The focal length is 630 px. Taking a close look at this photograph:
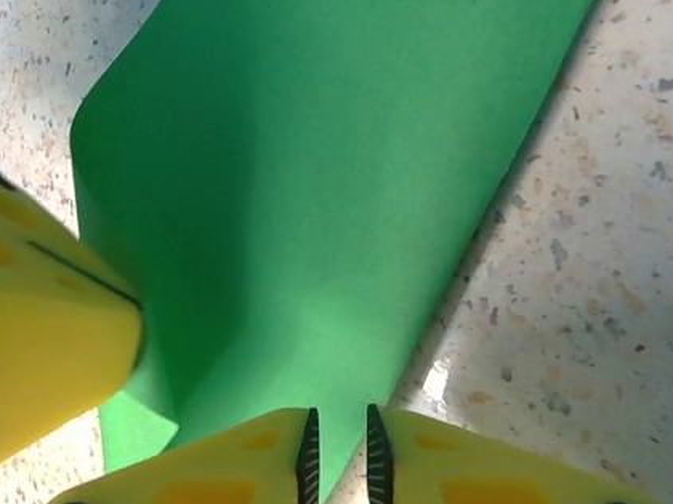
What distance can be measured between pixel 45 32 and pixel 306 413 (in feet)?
0.497

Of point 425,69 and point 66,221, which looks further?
point 66,221

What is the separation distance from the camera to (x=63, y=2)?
17.4cm

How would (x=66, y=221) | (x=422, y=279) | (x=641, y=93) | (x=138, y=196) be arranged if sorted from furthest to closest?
1. (x=66, y=221)
2. (x=138, y=196)
3. (x=422, y=279)
4. (x=641, y=93)

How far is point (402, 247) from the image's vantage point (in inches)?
4.25

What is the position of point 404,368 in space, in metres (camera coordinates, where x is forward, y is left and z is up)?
(0.111, -0.012, -0.020)

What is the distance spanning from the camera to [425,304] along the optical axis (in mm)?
107

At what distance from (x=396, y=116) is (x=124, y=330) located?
5.7 centimetres

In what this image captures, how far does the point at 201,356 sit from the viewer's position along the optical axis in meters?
0.137

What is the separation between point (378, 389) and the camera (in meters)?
0.114

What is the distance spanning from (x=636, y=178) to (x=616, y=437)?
3.7cm

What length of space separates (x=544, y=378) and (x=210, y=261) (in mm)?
72

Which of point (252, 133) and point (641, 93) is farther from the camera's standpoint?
point (252, 133)

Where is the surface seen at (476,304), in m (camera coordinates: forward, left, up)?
(0.103, -0.023, -0.008)

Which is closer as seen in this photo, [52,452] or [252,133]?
[252,133]

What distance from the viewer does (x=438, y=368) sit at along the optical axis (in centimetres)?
10.8

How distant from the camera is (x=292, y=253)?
12.1cm

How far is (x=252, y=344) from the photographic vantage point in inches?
5.10

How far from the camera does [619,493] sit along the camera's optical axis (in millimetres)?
67

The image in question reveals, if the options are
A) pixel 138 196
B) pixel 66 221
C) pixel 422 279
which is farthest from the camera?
pixel 66 221

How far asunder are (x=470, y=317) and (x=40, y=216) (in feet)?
0.252

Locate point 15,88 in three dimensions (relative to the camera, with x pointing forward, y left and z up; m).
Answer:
(0.194, 0.102, 0.052)

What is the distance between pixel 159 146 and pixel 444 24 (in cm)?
7.4
